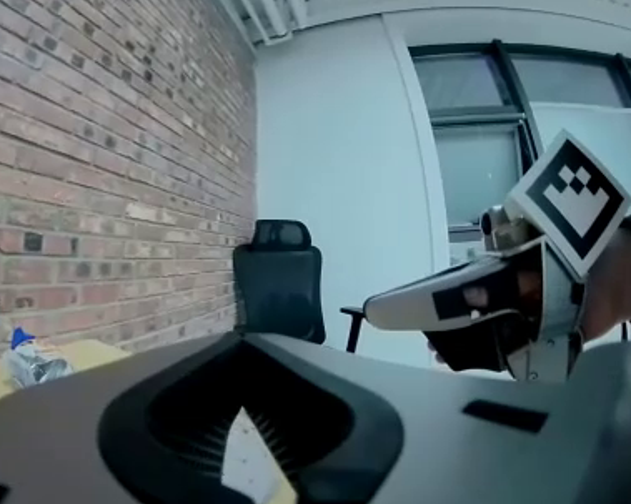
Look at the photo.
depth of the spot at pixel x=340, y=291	154.6cm
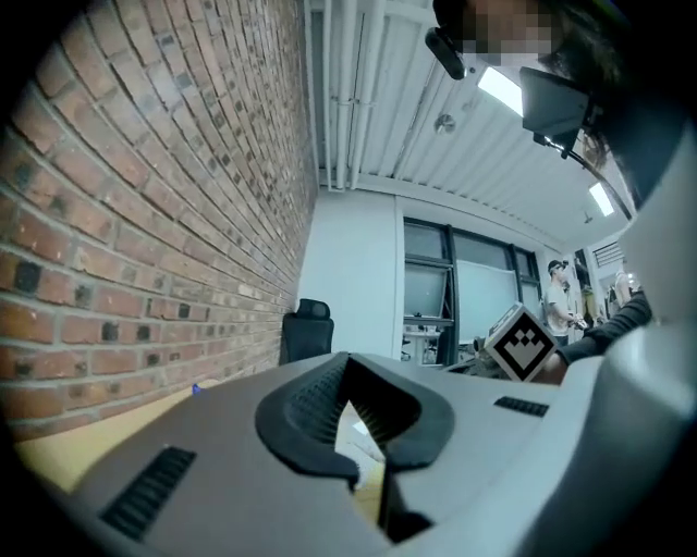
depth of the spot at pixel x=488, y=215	215.7cm
